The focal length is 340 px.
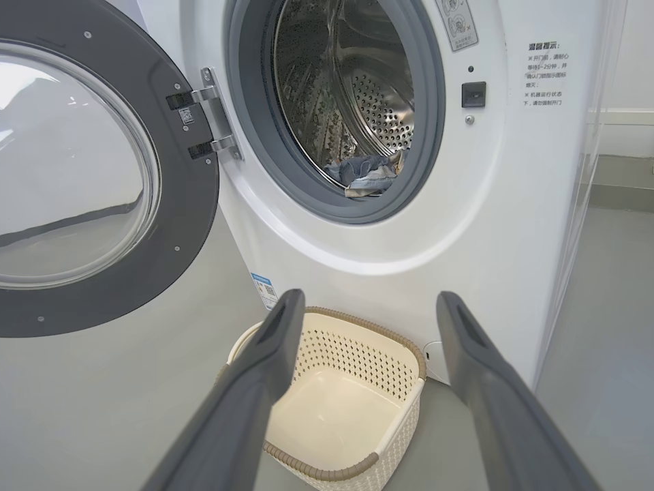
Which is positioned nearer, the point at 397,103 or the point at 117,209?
the point at 117,209

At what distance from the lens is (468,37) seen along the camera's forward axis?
0.873 feet

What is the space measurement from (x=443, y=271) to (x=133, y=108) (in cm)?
45.1

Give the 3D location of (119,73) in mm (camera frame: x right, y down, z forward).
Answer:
(-260, -217, 431)

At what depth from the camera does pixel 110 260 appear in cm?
49.4

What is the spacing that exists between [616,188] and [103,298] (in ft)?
3.637

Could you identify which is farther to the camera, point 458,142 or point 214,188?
point 214,188

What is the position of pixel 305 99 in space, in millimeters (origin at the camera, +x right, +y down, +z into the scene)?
(-40, -276, 630)

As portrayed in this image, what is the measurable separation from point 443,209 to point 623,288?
517 millimetres

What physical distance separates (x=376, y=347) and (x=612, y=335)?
411 mm

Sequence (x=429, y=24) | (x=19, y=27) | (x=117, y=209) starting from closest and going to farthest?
(x=429, y=24) → (x=19, y=27) → (x=117, y=209)

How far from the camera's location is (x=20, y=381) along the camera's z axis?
31.71 inches

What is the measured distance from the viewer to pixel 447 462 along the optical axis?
1.408ft

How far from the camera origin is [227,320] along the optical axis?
82.2 cm

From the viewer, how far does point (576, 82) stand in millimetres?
222

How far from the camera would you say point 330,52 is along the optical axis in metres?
0.628

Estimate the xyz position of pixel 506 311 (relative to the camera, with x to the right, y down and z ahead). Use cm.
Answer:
(20.7, 7.7, 36.3)

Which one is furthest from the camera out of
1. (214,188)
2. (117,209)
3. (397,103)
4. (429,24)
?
(397,103)

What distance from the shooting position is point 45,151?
406mm

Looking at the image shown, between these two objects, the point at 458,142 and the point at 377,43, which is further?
the point at 377,43

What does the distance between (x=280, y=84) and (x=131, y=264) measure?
35.3 cm

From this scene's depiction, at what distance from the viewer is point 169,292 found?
0.973m

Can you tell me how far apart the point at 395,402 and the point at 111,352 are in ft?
2.227
